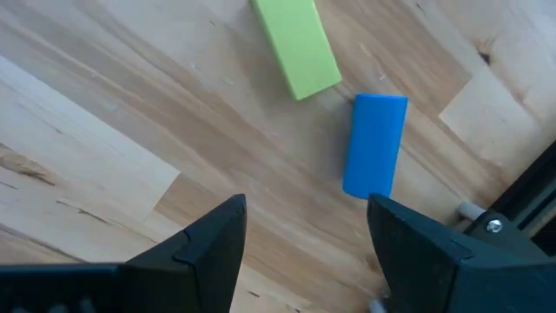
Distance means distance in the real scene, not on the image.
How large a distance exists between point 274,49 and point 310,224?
0.118 m

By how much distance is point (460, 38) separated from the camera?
6.90 inches

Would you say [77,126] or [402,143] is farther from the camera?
[402,143]

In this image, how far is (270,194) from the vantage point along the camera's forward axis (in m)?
0.188

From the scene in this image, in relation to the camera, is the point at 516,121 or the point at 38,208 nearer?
the point at 38,208

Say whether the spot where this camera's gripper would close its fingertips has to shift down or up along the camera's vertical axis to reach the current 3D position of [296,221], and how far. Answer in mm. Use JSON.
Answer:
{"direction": "down", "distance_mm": 26}

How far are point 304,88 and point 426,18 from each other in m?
0.089

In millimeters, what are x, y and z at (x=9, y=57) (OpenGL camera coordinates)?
(-147, 54, -150)

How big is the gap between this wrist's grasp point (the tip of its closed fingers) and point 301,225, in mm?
93

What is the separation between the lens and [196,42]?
6.23 inches

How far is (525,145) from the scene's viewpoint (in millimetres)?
202

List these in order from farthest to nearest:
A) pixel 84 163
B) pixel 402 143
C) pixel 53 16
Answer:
pixel 402 143 > pixel 84 163 > pixel 53 16

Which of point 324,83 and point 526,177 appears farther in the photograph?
point 526,177

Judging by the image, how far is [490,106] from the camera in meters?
0.190

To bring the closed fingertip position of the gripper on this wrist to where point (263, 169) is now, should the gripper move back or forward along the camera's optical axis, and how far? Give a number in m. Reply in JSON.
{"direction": "forward", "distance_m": 0.074}

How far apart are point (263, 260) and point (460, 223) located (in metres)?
0.152

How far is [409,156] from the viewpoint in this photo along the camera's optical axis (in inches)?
7.59

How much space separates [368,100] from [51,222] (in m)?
0.208

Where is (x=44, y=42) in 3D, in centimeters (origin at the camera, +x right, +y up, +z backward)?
(-12.8, 6.2, -15.0)

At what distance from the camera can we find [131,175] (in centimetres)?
17.3

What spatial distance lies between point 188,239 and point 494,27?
21.5 centimetres

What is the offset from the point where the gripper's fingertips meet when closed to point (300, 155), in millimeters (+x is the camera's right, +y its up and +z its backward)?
(1, 20, -74)

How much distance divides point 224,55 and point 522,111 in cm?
20.5

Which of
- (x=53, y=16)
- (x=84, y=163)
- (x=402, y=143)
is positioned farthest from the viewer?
(x=402, y=143)

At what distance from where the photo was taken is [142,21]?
0.502 feet

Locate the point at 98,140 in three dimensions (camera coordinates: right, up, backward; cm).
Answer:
(-10.9, 1.0, -16.6)

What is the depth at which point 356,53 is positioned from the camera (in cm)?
17.0
